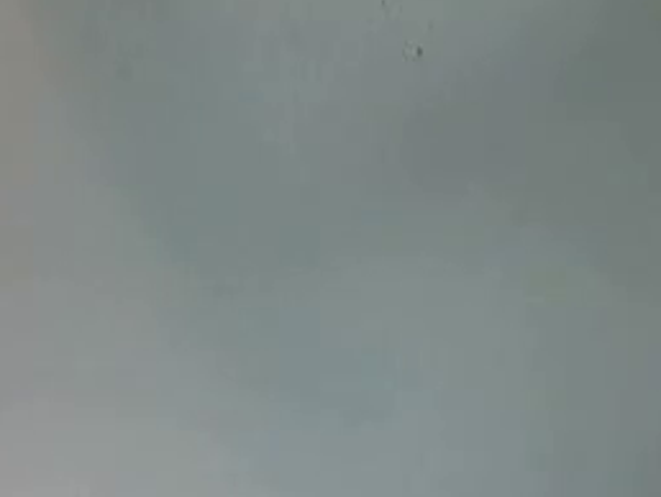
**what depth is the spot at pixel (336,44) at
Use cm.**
32.1 centimeters

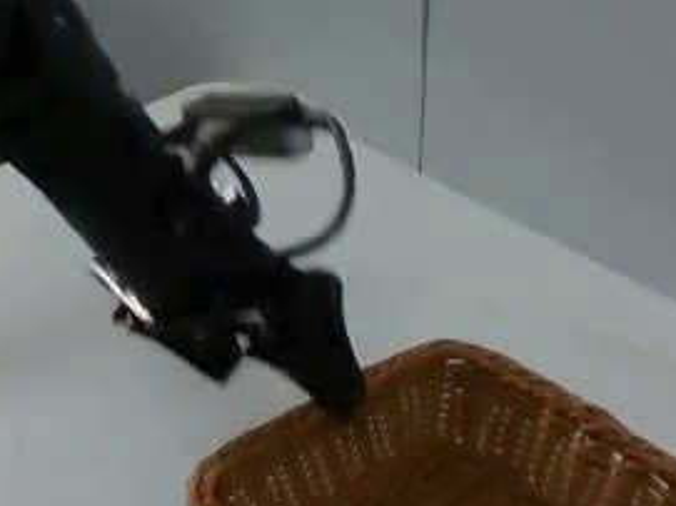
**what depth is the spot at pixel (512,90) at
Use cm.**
99.7 centimeters

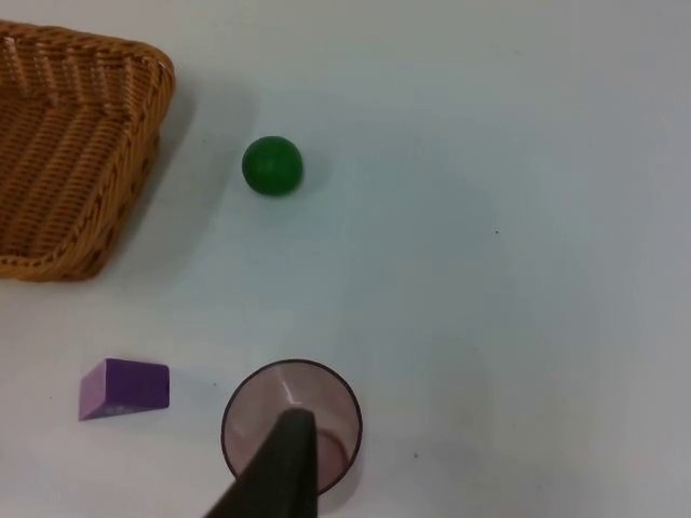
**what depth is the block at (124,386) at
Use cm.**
41.3 centimeters

